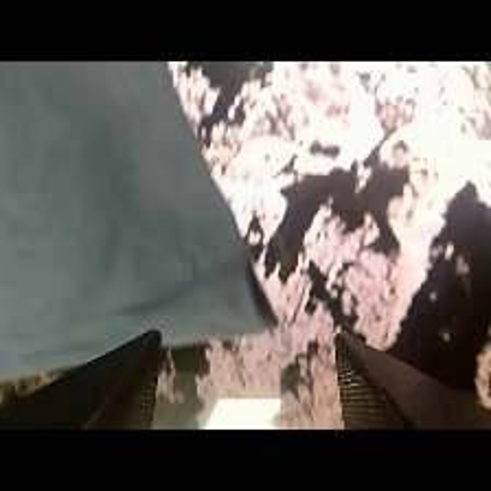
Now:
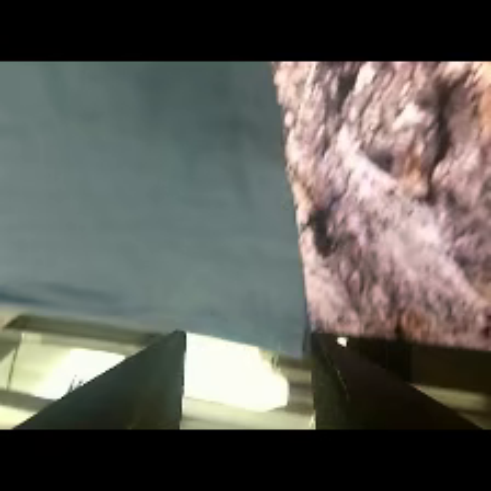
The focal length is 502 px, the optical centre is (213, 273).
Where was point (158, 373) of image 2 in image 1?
on the gripper
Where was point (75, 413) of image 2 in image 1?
on the gripper
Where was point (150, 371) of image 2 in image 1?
on the gripper
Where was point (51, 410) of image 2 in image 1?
on the gripper
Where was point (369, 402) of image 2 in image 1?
on the gripper
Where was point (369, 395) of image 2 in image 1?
on the gripper
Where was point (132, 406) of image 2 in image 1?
on the gripper
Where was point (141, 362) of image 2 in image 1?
on the gripper
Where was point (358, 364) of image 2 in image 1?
on the gripper
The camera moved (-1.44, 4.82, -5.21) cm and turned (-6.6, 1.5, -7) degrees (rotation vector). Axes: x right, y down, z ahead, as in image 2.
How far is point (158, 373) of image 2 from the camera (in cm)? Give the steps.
In image 1: it moves with the camera, so can't triangulate
Depth ≈ 13.4 cm
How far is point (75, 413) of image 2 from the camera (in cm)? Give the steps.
In image 1: it moves with the camera, so can't triangulate
Depth ≈ 10.6 cm
